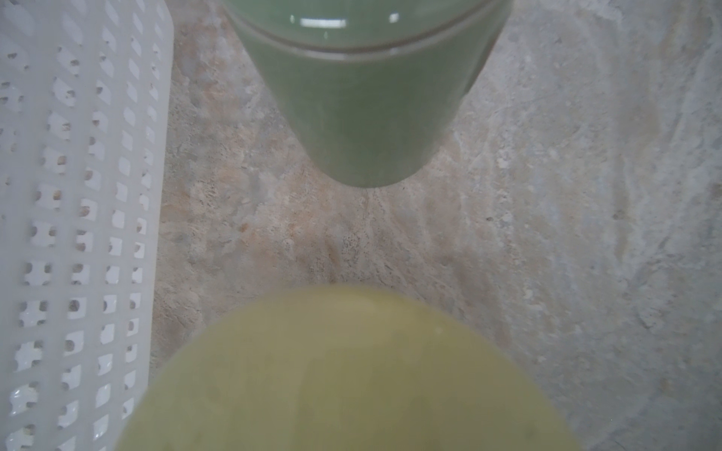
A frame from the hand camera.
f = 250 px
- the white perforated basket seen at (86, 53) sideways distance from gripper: left 10.7 cm
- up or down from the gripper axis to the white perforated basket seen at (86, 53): up
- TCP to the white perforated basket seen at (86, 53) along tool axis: 5.8 cm
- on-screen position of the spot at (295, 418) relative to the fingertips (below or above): below
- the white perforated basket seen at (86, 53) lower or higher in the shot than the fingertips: higher
